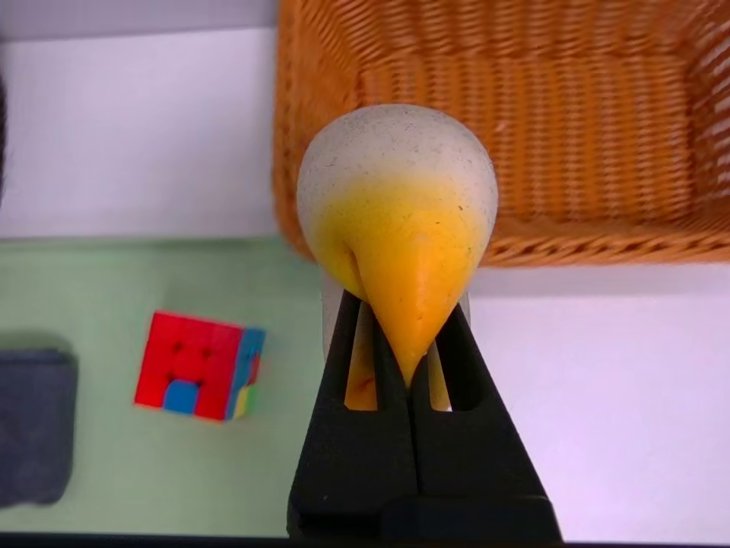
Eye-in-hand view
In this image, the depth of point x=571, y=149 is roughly 335 millimeters.
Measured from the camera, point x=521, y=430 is 319 millimeters away.
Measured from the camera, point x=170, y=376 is 278 millimeters away.
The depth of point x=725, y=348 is 321 millimeters.
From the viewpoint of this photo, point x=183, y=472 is 322 millimeters away.
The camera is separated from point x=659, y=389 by 319 millimeters.
